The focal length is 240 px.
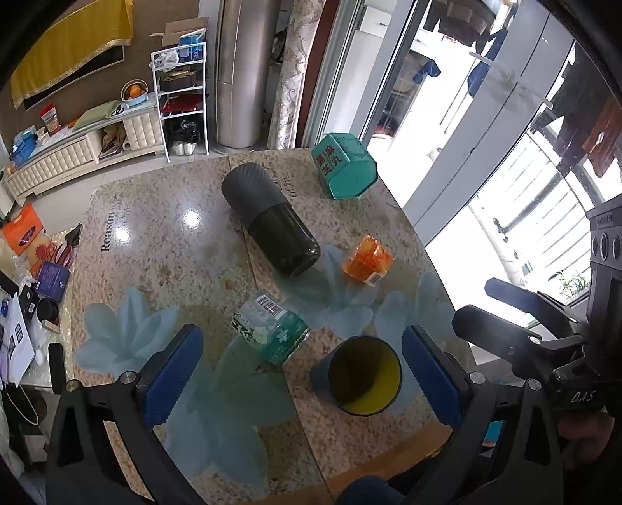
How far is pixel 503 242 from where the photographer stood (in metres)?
1.620

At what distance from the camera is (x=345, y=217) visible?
428 millimetres

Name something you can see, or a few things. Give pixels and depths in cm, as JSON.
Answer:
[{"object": "speckled stone table", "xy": [174, 253], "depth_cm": 32.7}, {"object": "green jar", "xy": [271, 330], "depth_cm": 24.2}, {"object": "dark blue cup", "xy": [359, 377], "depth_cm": 26.9}, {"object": "teal hexagonal tin", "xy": [344, 166], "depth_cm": 37.0}, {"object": "black flask", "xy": [271, 225], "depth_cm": 30.6}, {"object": "orange jar", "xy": [367, 260], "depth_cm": 31.6}]

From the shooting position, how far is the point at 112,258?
297 mm

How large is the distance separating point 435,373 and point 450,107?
2.618 meters

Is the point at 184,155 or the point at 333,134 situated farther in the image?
the point at 184,155

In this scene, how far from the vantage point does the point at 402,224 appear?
452 mm

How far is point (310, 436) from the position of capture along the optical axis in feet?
0.789

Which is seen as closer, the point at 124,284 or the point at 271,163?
the point at 124,284

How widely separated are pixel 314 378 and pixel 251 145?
67.18 inches

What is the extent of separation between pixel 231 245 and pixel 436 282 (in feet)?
1.207

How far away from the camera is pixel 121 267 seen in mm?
295

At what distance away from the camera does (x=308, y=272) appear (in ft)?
1.172

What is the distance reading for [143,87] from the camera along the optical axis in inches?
40.35

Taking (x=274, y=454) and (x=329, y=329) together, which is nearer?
(x=274, y=454)

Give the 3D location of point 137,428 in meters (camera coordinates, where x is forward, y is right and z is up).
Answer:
(0.041, -0.047, -0.047)

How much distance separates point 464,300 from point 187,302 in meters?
1.699

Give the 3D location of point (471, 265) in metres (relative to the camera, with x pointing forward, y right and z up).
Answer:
(1.575, 1.325, -0.057)
